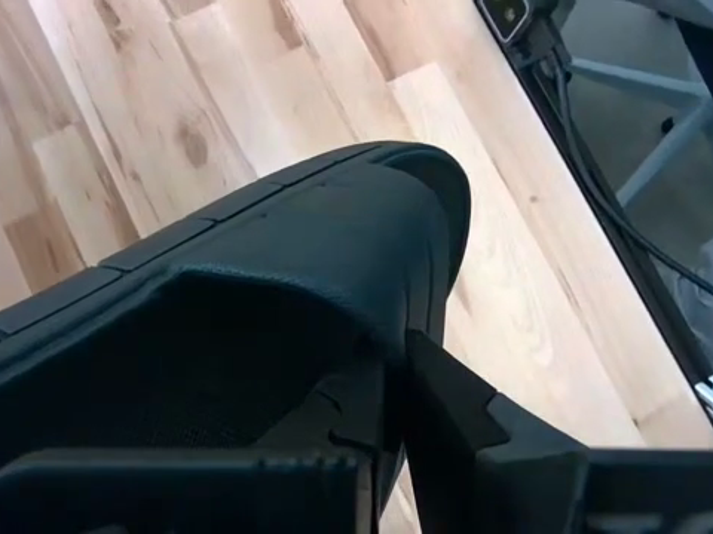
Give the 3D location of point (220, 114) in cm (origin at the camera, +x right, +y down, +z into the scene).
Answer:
(-10.5, -11.7, 37.1)

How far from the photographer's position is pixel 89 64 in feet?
1.219

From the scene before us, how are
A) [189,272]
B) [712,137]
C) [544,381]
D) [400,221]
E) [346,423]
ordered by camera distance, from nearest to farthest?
[346,423] → [189,272] → [400,221] → [544,381] → [712,137]

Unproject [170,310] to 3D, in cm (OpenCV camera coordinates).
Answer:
(-3.6, 0.8, 9.3)

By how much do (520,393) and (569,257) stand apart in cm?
11.0

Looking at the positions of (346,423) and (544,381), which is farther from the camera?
(544,381)

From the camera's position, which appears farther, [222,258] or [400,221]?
[400,221]

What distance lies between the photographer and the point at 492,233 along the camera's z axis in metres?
0.368

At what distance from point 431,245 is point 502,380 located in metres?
0.255

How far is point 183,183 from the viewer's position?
364mm

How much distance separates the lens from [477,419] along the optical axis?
2.60 inches

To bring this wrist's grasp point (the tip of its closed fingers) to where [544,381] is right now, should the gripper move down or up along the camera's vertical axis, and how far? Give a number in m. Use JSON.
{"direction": "down", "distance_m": 0.066}

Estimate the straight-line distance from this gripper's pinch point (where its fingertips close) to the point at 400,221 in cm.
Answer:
3.5

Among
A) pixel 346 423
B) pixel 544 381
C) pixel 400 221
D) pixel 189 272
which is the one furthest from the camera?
pixel 544 381

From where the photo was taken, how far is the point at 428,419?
7.7 centimetres

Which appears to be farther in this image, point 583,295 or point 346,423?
point 583,295

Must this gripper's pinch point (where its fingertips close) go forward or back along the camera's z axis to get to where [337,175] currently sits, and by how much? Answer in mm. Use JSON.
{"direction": "forward", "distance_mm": 22}

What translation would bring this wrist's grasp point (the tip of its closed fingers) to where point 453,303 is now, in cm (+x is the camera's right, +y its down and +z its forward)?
(6.3, 0.7, 25.2)

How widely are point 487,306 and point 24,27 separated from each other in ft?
1.375

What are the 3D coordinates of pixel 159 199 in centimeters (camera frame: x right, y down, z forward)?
(-14.8, -5.1, 36.2)

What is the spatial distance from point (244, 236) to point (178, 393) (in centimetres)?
3.6

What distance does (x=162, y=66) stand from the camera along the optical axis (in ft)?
1.225

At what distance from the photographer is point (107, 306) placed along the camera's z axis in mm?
85

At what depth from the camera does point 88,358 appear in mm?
82

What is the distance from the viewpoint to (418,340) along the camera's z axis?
9.8cm

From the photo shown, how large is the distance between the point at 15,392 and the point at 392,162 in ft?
0.346

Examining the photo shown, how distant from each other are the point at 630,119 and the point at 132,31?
1.151 metres
